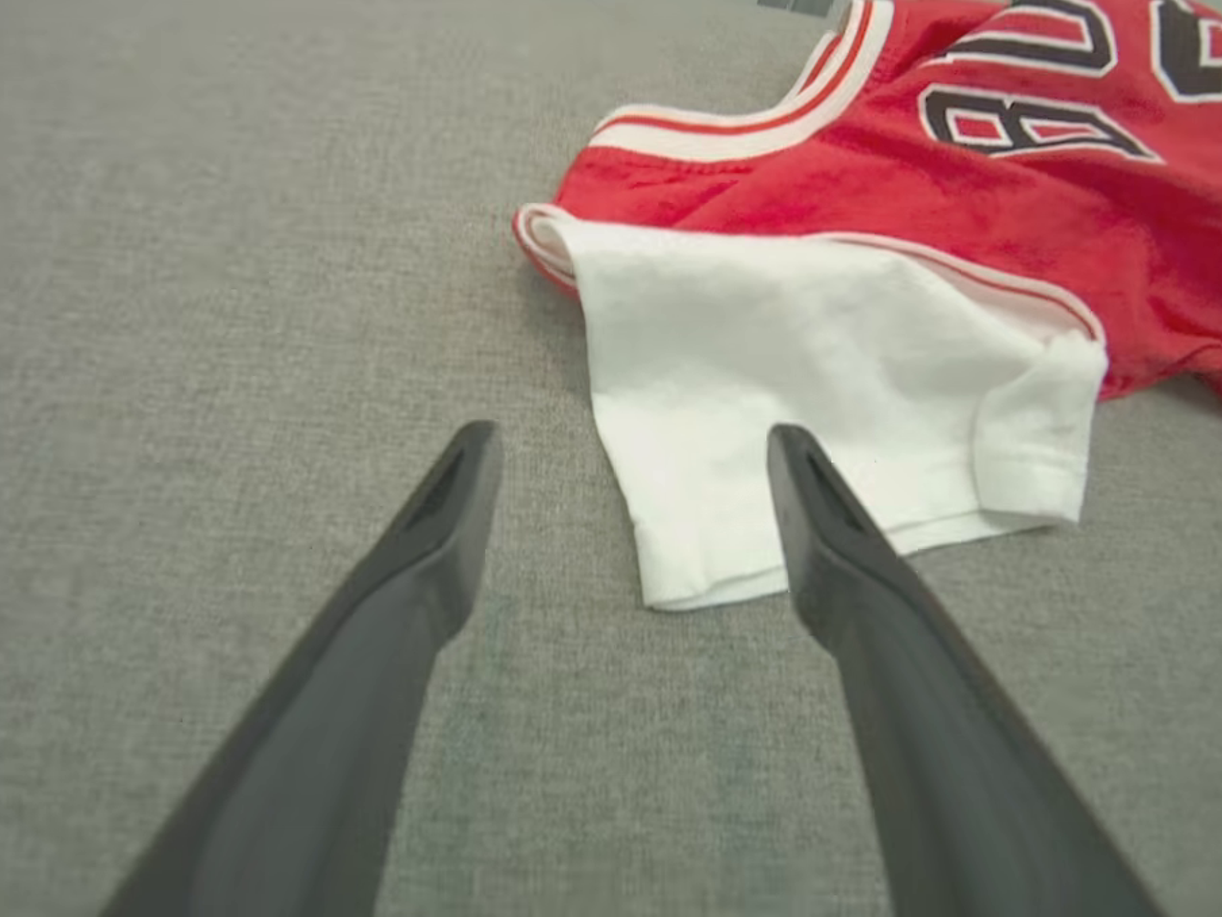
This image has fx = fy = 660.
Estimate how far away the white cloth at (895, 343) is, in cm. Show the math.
Actual size ~ 12.9 cm
Edge pixels: (595, 415), (1078, 300)
Size in the image = sqrt((1078 - 595)**2 + (415 - 300)**2) = 497 px
Distance = focal length * actual size / size in the image = 660 * 12.9 / 497 = 17.1 cm
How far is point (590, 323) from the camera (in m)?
0.155
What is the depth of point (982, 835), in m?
0.054
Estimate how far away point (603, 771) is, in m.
0.129
